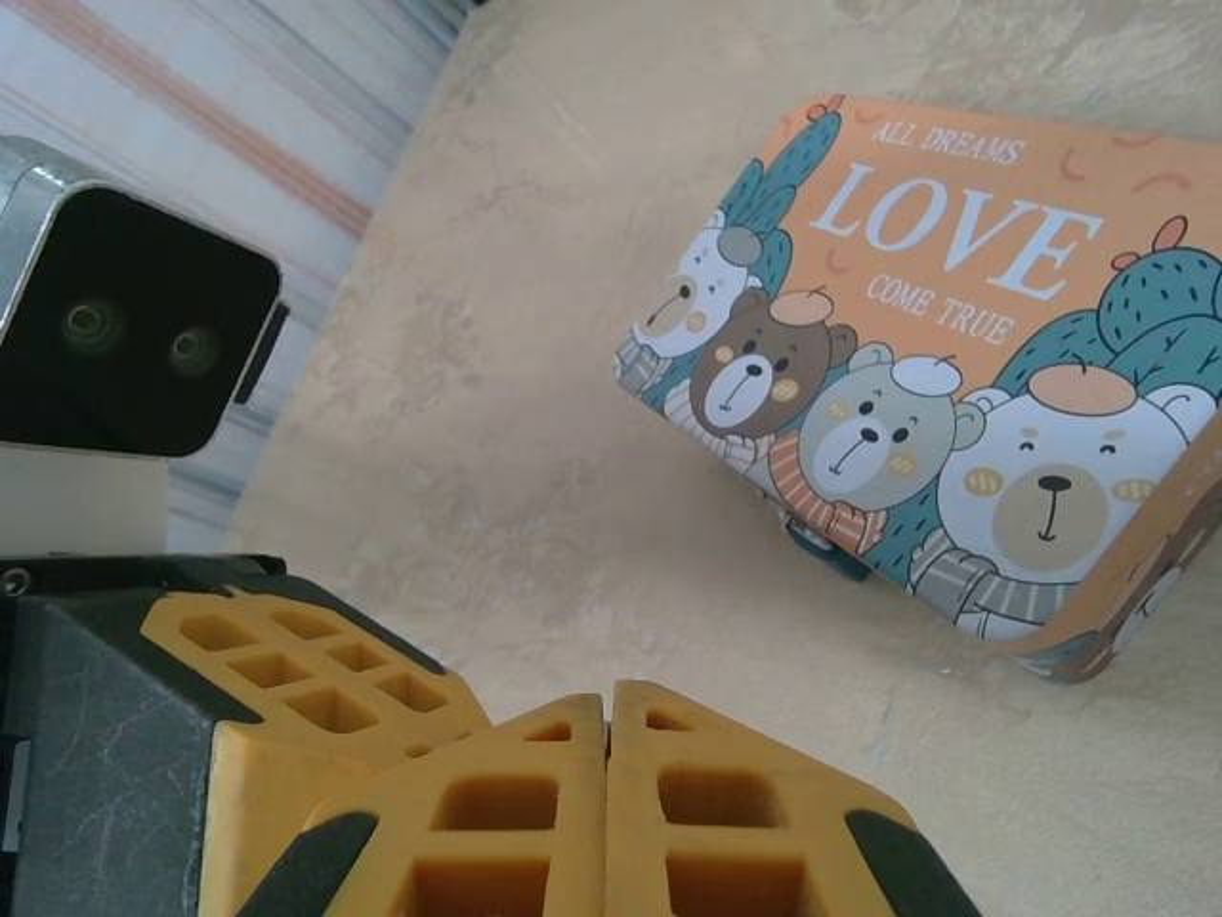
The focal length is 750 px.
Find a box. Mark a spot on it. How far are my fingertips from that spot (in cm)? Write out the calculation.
Where the fingertips would meet: at (612, 725), depth ≈ 9.4 cm
Box: at (940, 323), depth ≈ 20.4 cm
Ahead = object depth - fingertip depth = 20.4 - 9.4 = 11.0 cm
Right of the fingertips ≈ 9.0 cm
Down from the fingertips ≈ -6.9 cm
Distance = √(ahead² + right² + down²) = √(11.0² + 9.0² + (-6.9)²) = 15.8 cm
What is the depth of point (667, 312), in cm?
27.7
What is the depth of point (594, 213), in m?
0.468
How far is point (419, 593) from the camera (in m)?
0.433
